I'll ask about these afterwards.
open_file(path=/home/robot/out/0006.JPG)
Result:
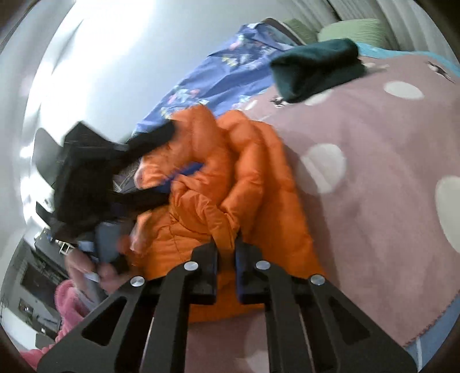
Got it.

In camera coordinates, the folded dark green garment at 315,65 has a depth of 29.1 cm.
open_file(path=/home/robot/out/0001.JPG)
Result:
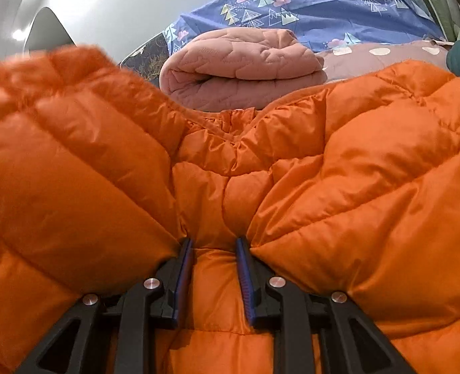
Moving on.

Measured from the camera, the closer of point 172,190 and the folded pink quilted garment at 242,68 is point 172,190.
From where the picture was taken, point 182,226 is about 11.3 cm away.
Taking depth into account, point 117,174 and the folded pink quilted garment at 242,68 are 20.7 cm apart.
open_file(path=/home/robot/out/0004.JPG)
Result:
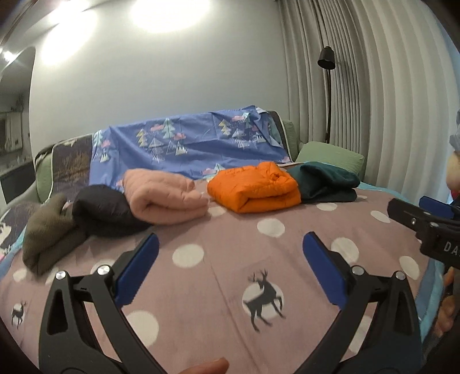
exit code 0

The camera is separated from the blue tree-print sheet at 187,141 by 119.3 cm.
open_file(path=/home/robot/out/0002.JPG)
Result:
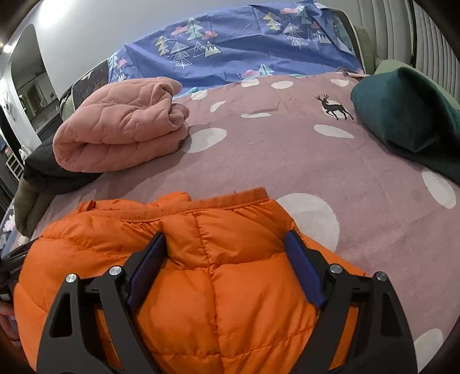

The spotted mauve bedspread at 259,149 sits 20.0 cm from the camera.
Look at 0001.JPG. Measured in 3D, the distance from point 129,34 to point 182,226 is 163.7 cm.
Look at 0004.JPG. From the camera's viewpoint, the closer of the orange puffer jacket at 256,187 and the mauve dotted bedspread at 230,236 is the mauve dotted bedspread.
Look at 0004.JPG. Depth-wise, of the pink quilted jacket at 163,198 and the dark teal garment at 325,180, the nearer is the pink quilted jacket.
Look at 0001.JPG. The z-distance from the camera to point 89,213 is 6.4 cm.
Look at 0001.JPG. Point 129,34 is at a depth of 106.8 cm.
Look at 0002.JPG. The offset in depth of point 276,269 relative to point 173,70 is -65.6 cm.
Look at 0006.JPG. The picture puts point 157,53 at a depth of 107.6 cm.
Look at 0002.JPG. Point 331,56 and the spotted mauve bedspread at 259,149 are 88.8 cm apart.
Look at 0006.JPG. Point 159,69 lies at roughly 115.7 cm from the camera.
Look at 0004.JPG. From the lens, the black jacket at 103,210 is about 37.2 cm away.
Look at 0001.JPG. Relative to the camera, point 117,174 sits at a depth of 8.3 cm.
